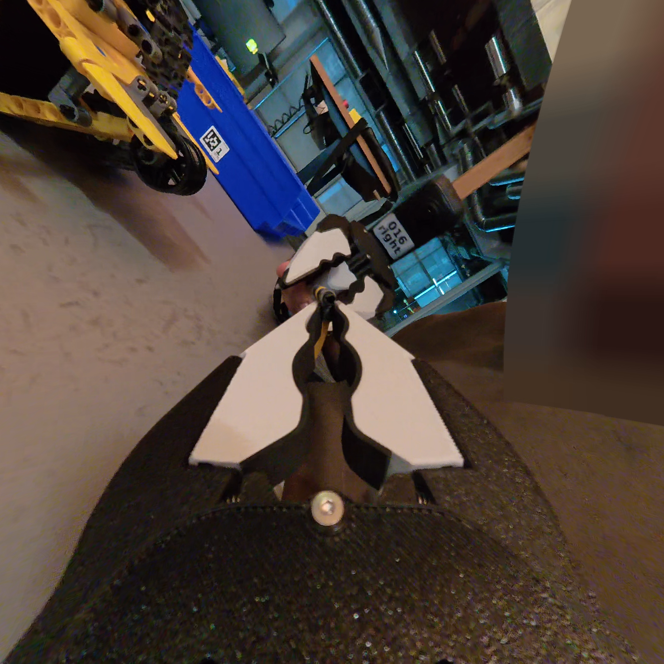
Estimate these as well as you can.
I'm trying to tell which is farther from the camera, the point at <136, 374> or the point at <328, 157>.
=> The point at <328, 157>
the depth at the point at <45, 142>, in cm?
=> Approximately 16.8 cm
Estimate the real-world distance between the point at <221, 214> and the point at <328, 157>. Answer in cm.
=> Approximately 139.5 cm
